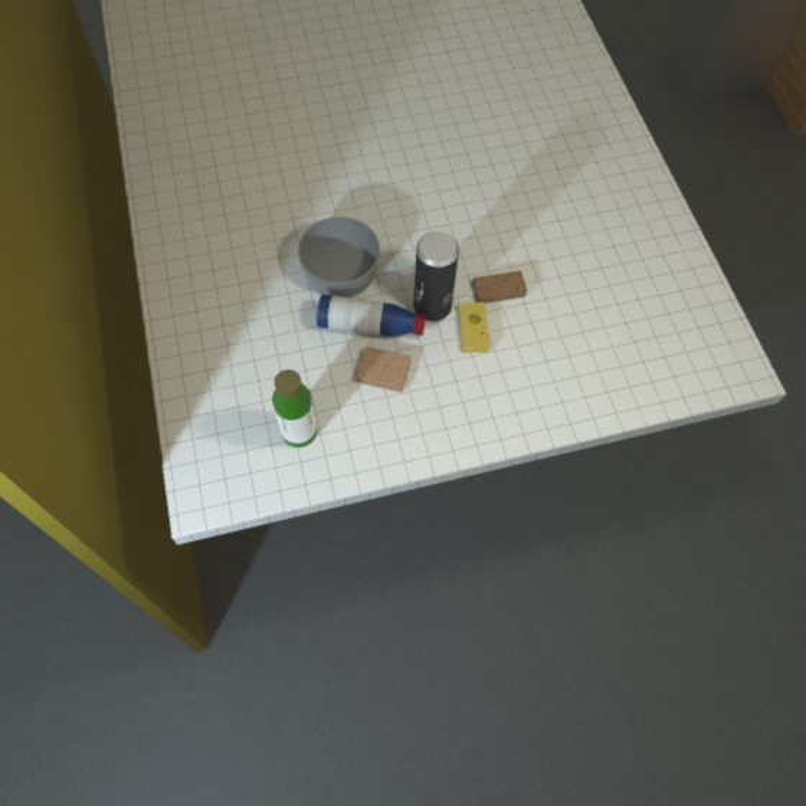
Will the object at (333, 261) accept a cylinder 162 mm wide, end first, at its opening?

no

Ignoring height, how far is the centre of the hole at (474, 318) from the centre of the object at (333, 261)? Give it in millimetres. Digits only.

204

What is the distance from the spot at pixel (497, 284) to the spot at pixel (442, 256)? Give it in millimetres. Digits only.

149

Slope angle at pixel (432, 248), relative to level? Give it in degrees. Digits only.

0

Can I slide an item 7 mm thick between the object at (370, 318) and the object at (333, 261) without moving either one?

yes

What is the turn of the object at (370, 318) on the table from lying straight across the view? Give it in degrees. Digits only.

8

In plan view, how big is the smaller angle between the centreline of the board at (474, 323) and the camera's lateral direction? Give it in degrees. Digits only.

87

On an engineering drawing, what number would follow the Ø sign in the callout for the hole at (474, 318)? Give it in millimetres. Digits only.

18

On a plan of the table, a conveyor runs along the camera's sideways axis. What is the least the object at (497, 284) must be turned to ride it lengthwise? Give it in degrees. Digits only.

11

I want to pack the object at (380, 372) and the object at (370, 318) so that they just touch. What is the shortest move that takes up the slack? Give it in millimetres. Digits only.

18

